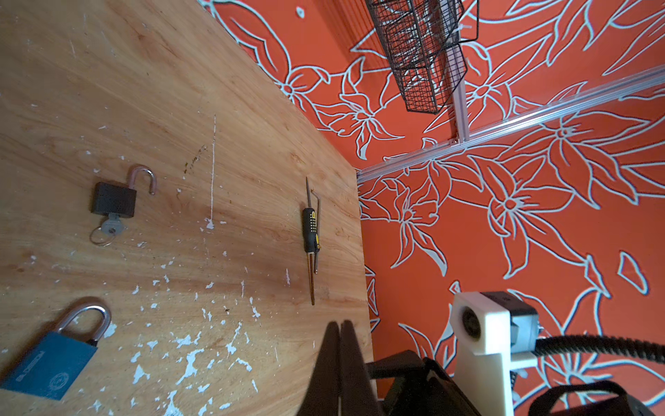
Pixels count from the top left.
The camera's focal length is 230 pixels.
[request] the depth at pixel (375,186)?
[reply] 94.9cm
[request] Is distance camera to pixel (105,363) smaller than 40cm?
[reply] Yes
[request] Tell me which of pixel (258,202) and pixel (297,110) is more distant from the lens.
[reply] Pixel (297,110)
